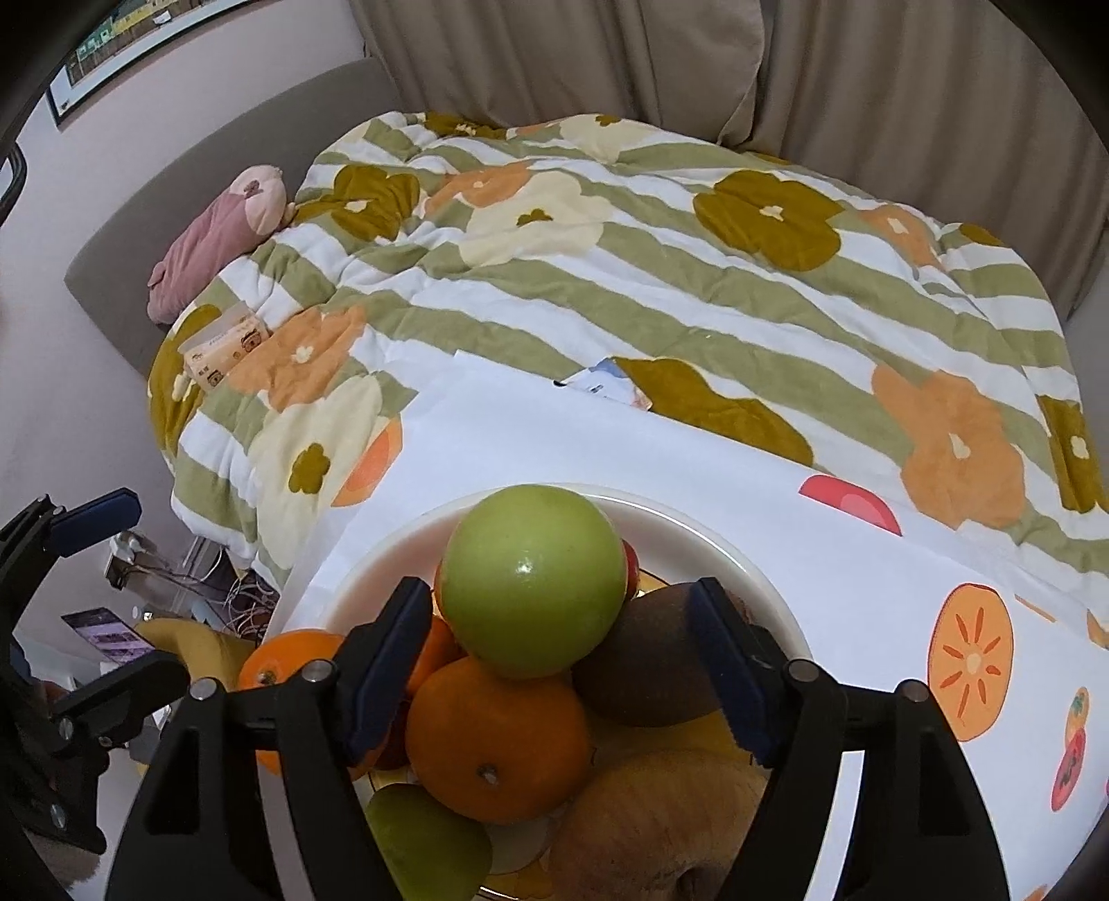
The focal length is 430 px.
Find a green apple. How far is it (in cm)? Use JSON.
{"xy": [531, 579], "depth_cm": 9.8}
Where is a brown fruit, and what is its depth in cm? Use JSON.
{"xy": [658, 817], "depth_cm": 7.7}
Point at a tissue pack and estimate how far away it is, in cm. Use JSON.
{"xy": [221, 342], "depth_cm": 50.5}
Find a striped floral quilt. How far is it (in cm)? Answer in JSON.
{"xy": [694, 276], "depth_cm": 51.9}
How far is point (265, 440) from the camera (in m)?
0.487
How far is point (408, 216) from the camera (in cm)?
69.5
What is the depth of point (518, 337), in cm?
51.3
